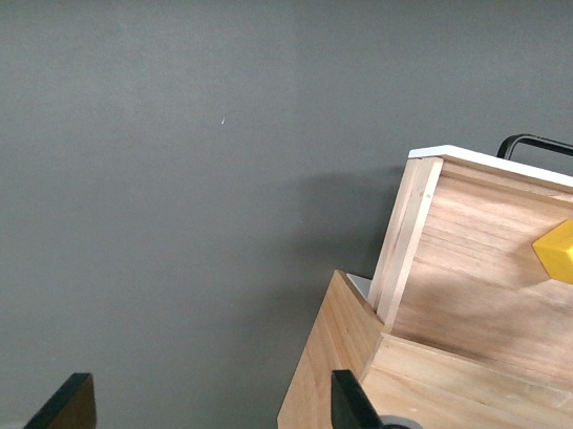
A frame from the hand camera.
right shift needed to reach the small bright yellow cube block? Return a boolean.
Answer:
True
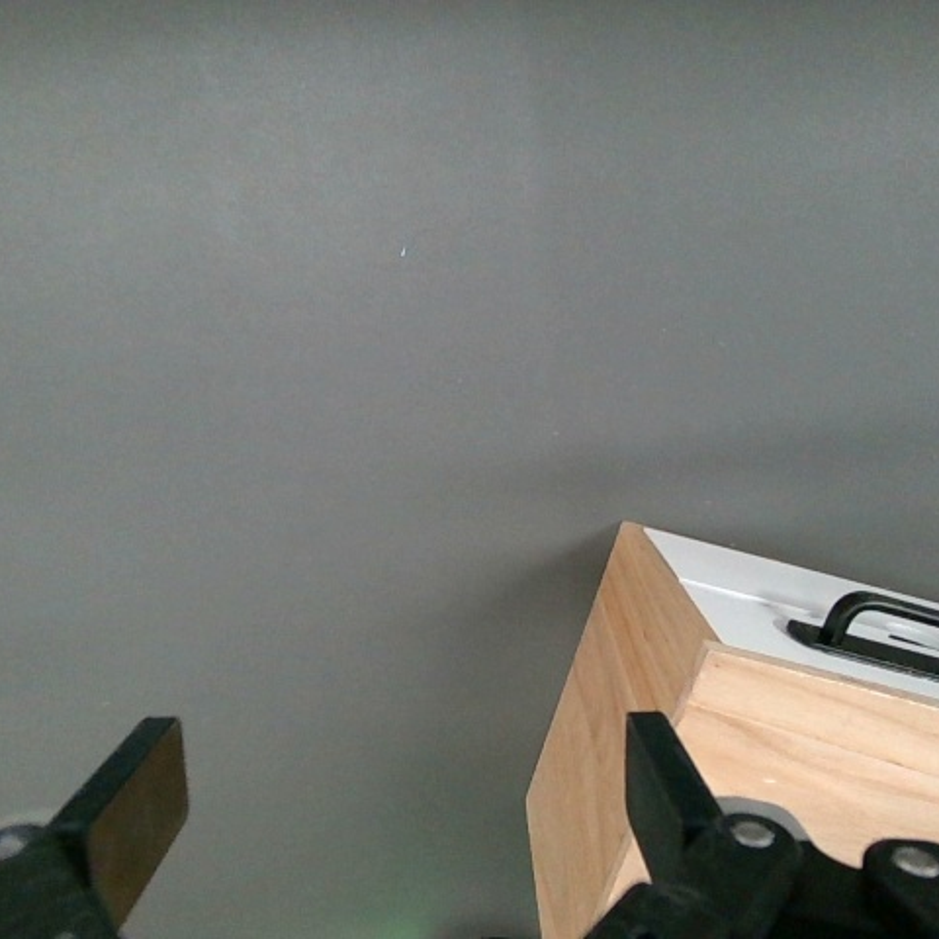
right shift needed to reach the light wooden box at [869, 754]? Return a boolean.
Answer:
True
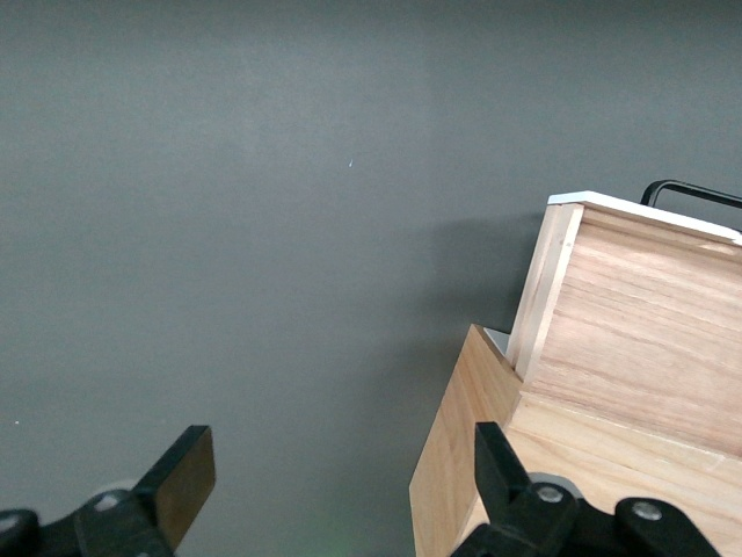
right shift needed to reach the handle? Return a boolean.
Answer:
True
